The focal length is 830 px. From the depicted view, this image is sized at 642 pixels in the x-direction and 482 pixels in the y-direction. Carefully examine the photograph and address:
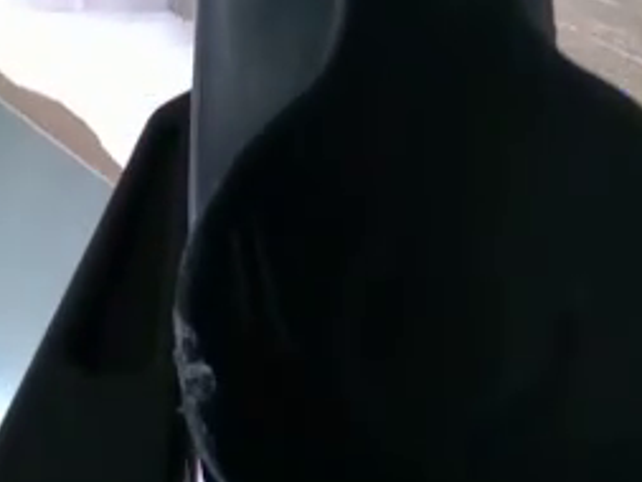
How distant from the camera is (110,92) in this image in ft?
1.068

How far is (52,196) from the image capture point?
150.7 cm

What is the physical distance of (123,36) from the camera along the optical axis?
1.026 feet

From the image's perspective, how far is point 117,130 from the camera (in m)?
0.351

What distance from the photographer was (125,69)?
12.21 inches

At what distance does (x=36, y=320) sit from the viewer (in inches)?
58.93

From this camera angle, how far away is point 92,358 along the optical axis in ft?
0.264
